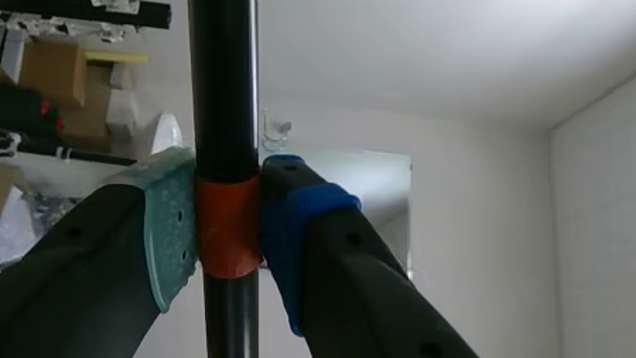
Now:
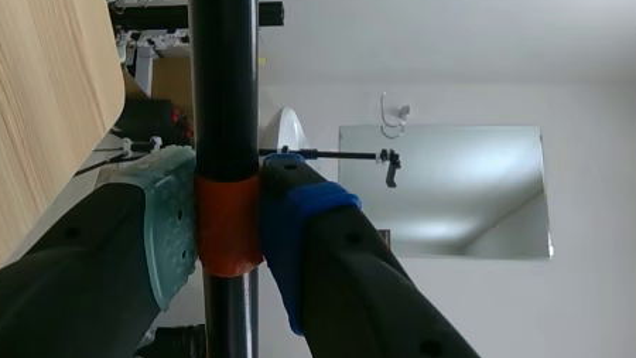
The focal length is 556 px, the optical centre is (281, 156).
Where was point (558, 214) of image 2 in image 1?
[420, 240]
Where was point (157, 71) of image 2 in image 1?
[28, 57]
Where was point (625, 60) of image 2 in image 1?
[491, 102]
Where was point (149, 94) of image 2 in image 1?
[15, 81]
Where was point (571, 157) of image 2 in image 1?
[436, 187]
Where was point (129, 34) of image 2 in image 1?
out of view
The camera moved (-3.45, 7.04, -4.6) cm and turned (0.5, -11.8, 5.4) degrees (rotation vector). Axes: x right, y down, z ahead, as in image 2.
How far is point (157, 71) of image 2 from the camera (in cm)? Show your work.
In image 1: (28, 57)
Lens distortion: small
Corrected for the turn = (28, 57) rotated by (-0.5, 11.8, -5.4) degrees = (149, 86)
Disparity in y = 86 - 71 = 15 px
Pixels from centre = 86 - 156 = -70 px
Depth = (focal length * move down - pixels from centre * move ahead) / disparity = (556 * 7.04 - (-70) * (-4.6)) / 15 = (3914.24 - 322) / 15 = 3592.24 / 15 = 239.5 cm
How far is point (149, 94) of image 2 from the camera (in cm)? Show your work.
In image 1: (15, 81)
Lens distortion: small
Corrected for the turn = (15, 81) rotated by (-0.5, 11.8, -5.4) degrees = (140, 110)
Disparity in y = 110 - 94 = 16 px
Pixels from centre = 110 - 156 = -46 px
Depth = (focal length * move down - pixels from centre * move ahead) / disparity = (556 * 7.04 - (-46) * (-4.6)) / 16 = (3914.24 - 211.6) / 16 = 3702.64 / 16 = 231.4 cm
